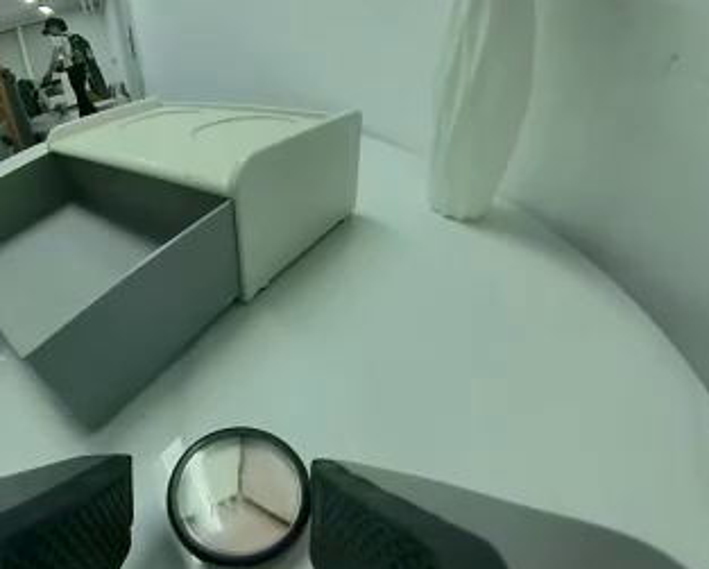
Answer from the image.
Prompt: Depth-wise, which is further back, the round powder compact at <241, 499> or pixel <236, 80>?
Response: Pixel <236, 80>

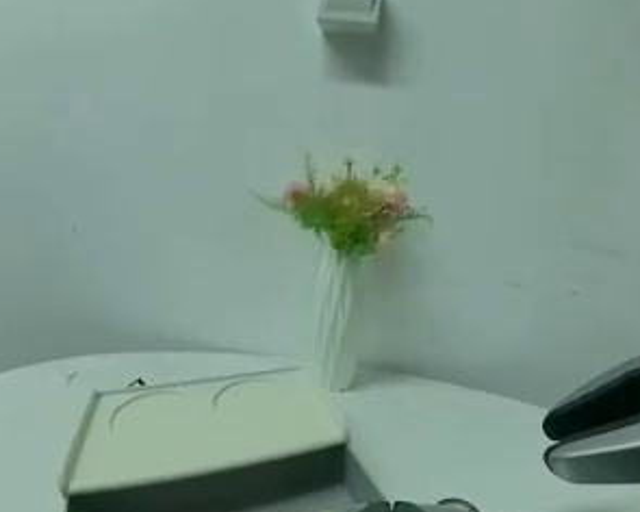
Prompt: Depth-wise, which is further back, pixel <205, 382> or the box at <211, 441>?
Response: Pixel <205, 382>

